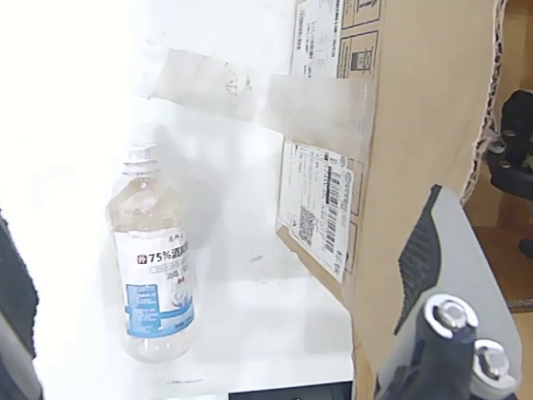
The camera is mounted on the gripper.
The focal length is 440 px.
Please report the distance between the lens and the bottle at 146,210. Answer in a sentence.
The z-distance from the camera to the bottle at 146,210 is 13.7in.
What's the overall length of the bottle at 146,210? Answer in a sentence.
Tip to tip, the bottle at 146,210 measures about 7.2in.
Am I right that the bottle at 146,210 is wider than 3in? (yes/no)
No.
